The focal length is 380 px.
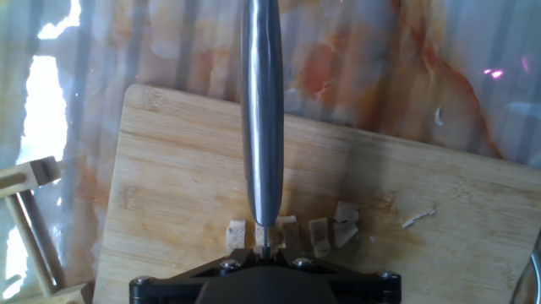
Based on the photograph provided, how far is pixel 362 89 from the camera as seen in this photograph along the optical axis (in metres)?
0.303

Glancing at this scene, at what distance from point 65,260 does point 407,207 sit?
287 millimetres

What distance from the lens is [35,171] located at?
0.306 meters

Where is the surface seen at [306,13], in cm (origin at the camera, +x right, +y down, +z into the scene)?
(2.6, -10.4, 29.7)

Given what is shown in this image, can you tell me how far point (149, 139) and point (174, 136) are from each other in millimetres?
20

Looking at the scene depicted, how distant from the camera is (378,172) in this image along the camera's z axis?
0.969 feet

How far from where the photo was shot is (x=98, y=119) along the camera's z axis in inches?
12.25

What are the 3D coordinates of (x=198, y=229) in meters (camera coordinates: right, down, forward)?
(-0.060, 0.064, 0.304)

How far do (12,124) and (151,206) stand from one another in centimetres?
13.5

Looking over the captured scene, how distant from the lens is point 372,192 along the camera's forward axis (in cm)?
29.7

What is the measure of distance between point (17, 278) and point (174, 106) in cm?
20.9

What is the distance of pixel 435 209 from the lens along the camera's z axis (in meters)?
0.298

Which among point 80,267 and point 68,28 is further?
point 80,267

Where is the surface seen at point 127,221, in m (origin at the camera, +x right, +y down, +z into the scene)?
(-0.116, 0.058, 0.305)

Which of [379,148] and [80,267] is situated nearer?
[379,148]

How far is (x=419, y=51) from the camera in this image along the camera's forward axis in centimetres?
29.9

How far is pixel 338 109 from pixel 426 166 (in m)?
0.080

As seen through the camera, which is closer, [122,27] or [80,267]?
[122,27]

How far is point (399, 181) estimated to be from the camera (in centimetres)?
29.6

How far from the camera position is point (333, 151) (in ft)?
0.965

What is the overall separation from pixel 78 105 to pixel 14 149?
0.066 m
